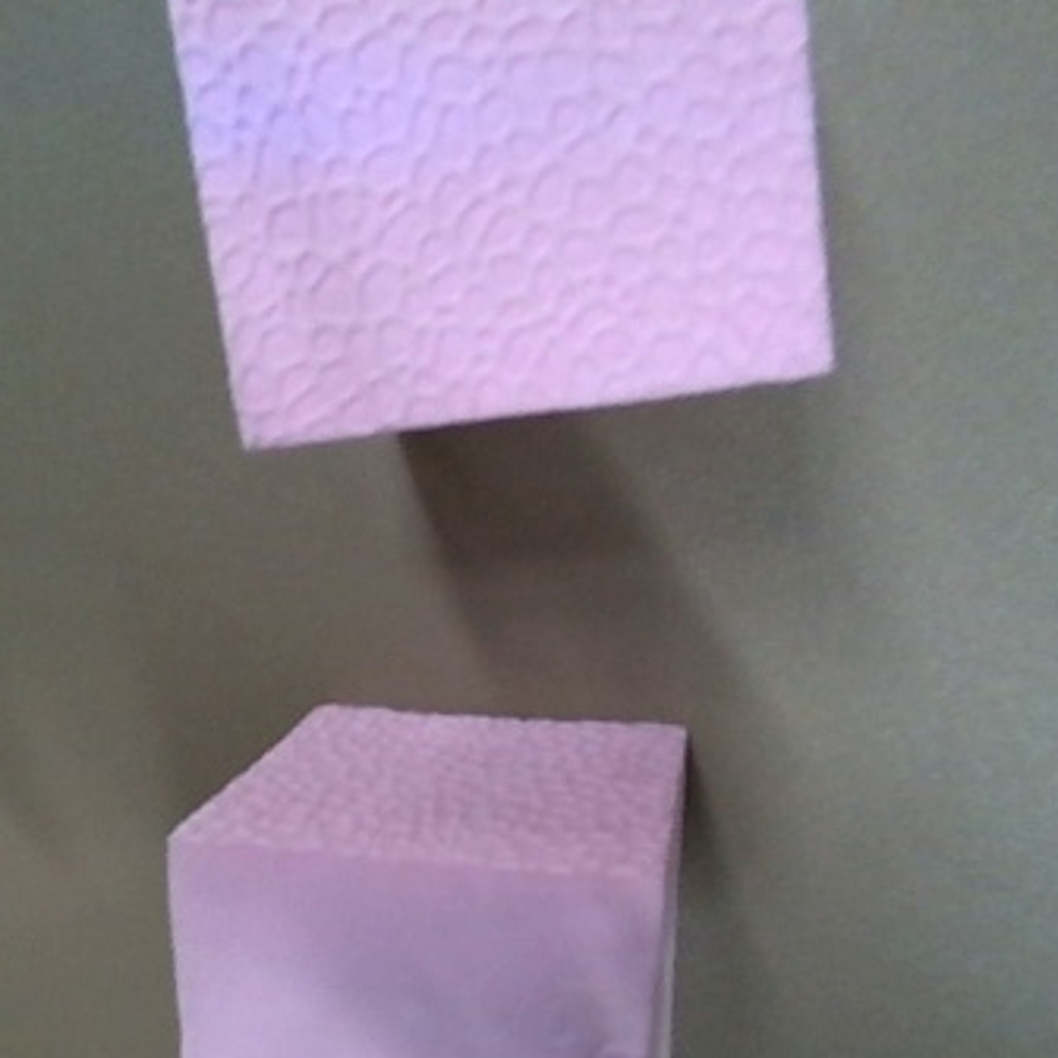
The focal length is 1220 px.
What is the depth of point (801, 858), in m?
0.189
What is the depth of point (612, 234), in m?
0.115
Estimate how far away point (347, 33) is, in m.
0.116
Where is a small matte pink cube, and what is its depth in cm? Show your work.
Position in the image: (432, 1018)
Opposite edges: (177, 1011), (667, 1040)
Apparent span = sqrt((667 - 177)^2 + (1040 - 1011)^2) = 491 px
Real span: about 5.9 cm
Depth = focal length * real span / apparent span = 1220 * 5.9 / 491 = 14.7 cm
